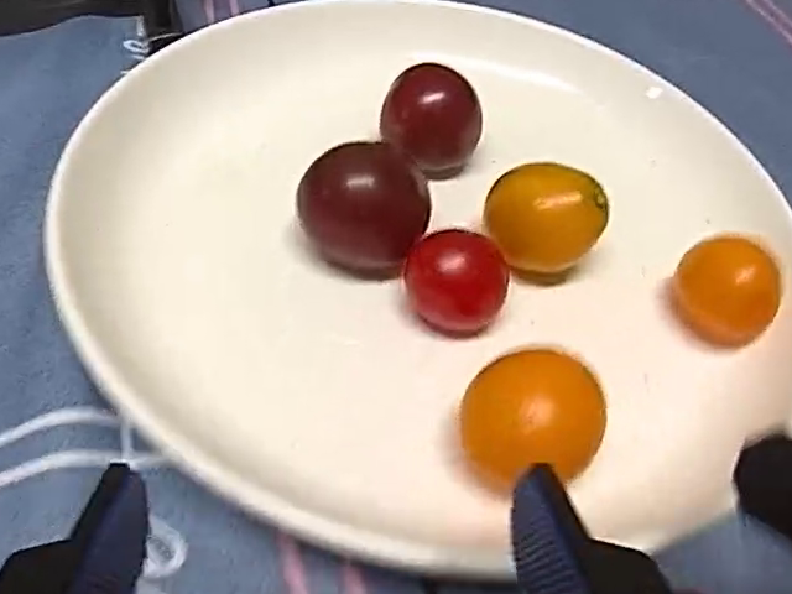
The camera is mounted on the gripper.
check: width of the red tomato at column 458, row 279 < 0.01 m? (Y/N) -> N
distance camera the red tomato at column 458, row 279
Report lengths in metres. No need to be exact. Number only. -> 0.21
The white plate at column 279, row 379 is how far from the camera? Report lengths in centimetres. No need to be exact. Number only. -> 22
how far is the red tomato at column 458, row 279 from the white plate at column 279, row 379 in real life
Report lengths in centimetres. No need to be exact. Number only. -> 6
